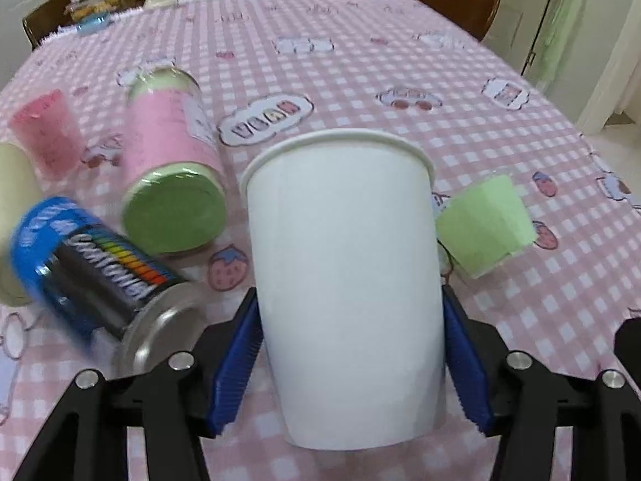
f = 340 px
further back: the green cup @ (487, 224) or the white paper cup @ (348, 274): green cup
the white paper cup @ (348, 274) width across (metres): 0.057
